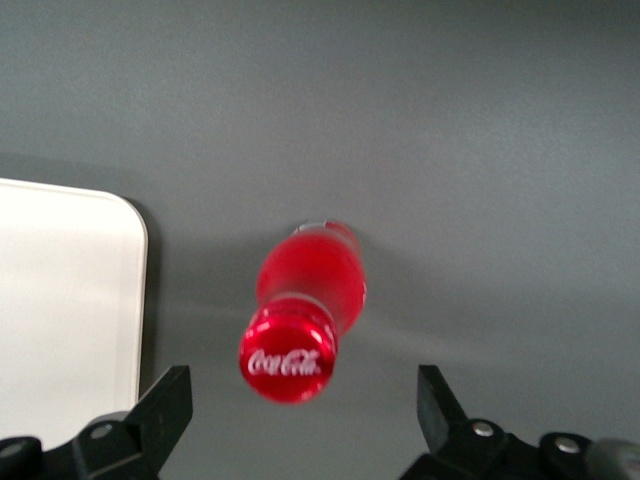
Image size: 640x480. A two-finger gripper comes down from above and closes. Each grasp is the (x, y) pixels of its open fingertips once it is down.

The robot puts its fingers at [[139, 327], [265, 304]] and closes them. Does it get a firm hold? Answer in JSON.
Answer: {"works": false, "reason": "finger_hits_object"}

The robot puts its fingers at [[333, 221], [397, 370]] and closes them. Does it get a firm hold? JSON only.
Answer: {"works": false, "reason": "slips"}

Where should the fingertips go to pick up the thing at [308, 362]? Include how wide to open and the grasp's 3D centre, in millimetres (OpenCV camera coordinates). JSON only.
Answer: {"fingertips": [[227, 305], [364, 343]], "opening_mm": 52, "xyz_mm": [-10, 30, 140]}

